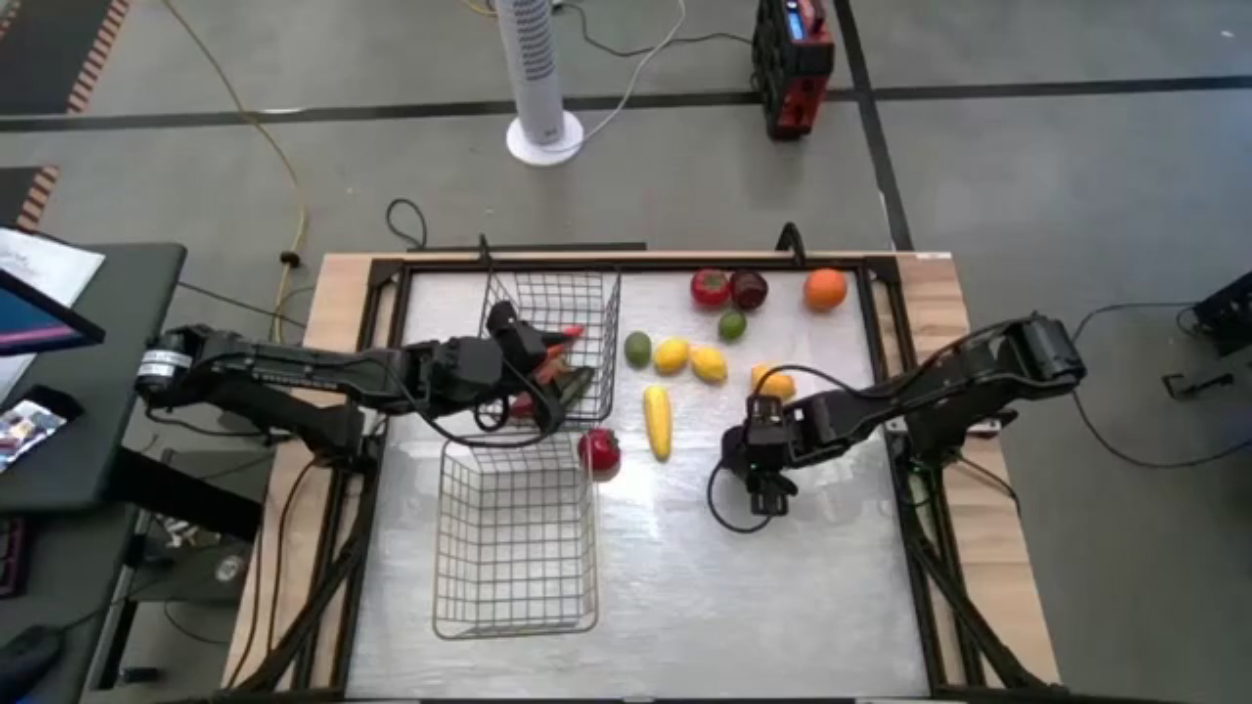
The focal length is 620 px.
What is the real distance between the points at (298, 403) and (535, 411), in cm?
33.4
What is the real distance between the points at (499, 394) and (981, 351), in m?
0.56
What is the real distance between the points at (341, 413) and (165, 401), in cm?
23.0
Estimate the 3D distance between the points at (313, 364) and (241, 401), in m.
0.15
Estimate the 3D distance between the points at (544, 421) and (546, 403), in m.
0.02
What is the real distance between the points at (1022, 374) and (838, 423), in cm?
20.7
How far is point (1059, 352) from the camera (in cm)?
66.8
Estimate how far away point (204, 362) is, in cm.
66.4
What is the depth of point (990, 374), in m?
0.67
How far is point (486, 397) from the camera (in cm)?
77.9
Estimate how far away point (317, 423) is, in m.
0.88
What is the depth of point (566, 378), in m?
0.83
